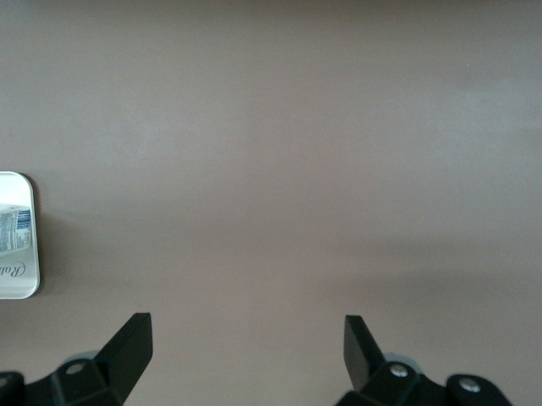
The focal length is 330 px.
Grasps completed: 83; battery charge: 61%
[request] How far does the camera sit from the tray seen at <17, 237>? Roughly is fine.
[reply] 0.53 m
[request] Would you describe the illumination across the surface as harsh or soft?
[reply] The illumination is soft, with only gentle shading and faint, diffuse shadows.
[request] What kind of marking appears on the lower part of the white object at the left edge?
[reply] Dark lettering inside an oval outline
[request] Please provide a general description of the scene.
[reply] The view shows a mostly empty, plain greyish-beige surface. A white object with rounded corners is partly visible at the left edge, with a clear wrapper or label with blue print on it. Two black gripper fingers extend into view from the bottom edge.
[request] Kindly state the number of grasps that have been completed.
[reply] A total of 83 grasps have been completed.
